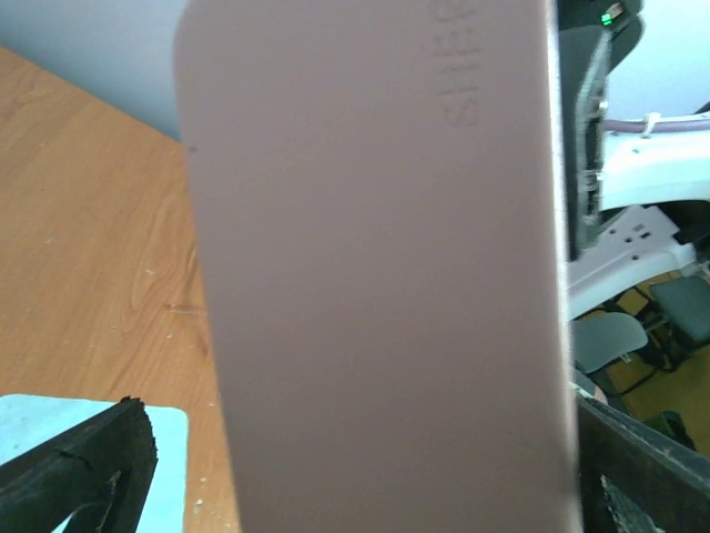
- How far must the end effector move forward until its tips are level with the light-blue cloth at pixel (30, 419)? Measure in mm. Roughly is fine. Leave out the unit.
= 153
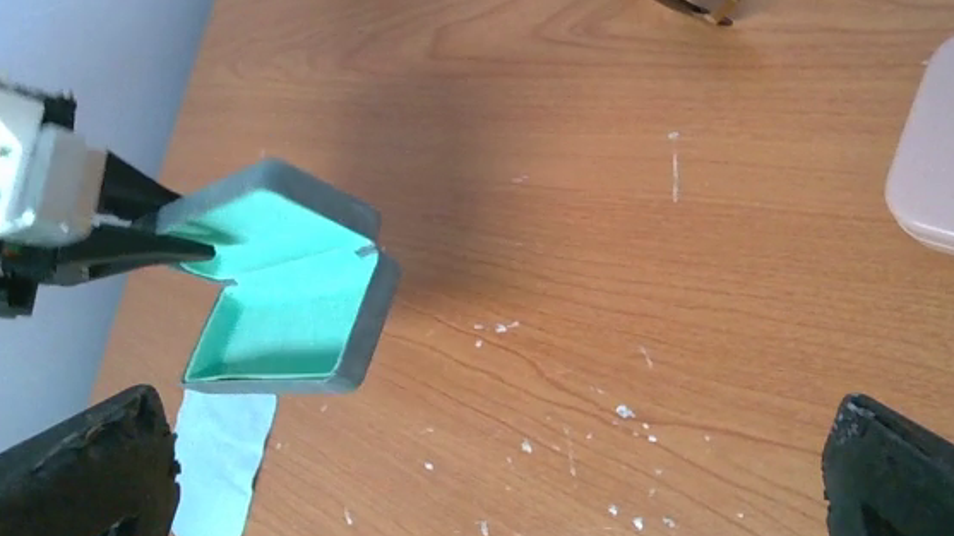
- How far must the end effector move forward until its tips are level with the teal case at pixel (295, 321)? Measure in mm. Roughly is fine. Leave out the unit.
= 214
